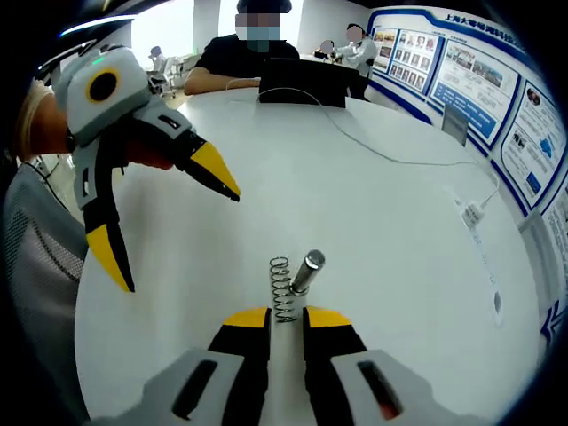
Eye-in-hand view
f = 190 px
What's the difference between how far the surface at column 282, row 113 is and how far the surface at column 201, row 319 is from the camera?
22.6 centimetres.
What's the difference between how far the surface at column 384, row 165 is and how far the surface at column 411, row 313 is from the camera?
13.6 centimetres.
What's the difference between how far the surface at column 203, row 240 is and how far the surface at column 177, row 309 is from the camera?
4.1 centimetres.
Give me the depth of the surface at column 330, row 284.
14.8 centimetres.
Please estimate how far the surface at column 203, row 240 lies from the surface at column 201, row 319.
7.2 centimetres.
